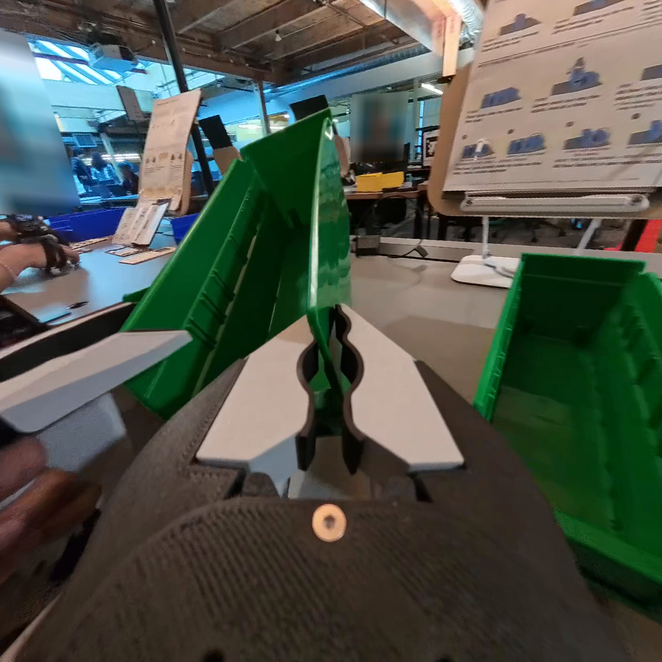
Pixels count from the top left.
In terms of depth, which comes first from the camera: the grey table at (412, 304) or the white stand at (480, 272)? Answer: grey table
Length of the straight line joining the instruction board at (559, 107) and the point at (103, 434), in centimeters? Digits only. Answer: 60.3
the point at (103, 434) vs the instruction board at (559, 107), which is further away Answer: instruction board at (559, 107)
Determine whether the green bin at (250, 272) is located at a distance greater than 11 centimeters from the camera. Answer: yep
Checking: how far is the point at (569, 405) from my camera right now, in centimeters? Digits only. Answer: 26.0
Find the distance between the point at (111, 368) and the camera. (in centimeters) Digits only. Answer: 11.1
